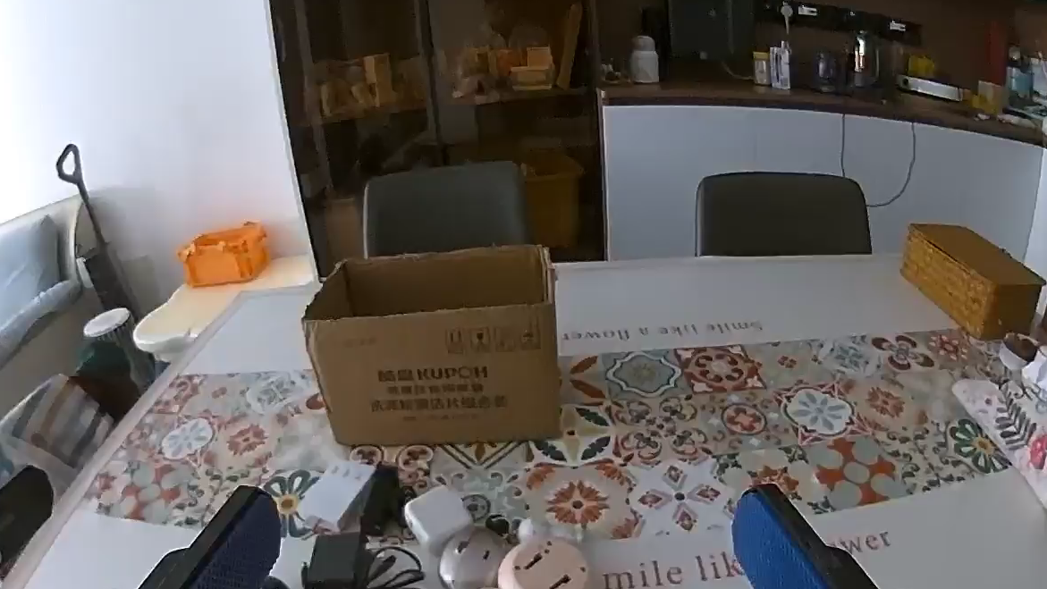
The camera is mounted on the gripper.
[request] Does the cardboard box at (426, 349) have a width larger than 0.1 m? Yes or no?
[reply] Yes
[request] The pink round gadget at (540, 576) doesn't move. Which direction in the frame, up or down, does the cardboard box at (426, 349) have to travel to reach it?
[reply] Down
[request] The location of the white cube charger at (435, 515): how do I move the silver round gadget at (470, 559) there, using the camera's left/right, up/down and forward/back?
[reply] 0.030 m left, 0.022 m up and 0.038 m forward
